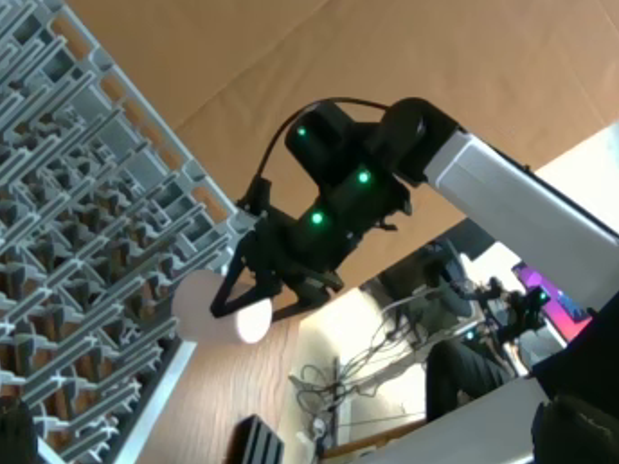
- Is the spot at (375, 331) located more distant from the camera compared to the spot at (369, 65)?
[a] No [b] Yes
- [b]
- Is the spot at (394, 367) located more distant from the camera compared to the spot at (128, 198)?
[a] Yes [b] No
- [a]
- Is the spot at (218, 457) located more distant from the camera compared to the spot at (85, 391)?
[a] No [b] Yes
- [b]
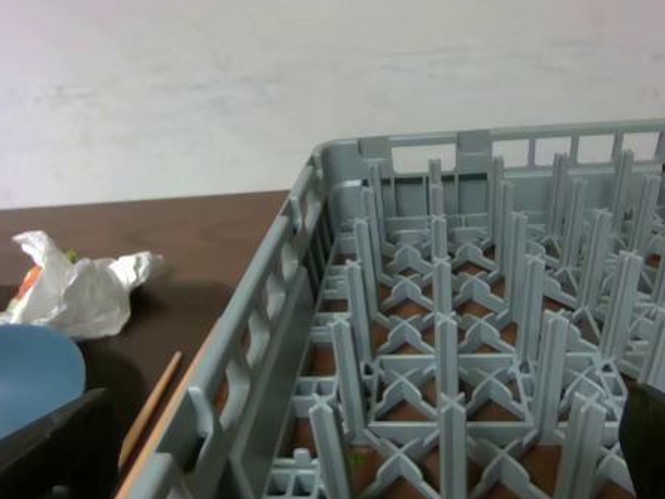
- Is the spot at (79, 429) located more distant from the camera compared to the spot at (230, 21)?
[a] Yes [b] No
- [b]
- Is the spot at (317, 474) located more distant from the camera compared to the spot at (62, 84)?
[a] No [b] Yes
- [a]
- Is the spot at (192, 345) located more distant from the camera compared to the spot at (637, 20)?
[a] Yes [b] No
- [b]
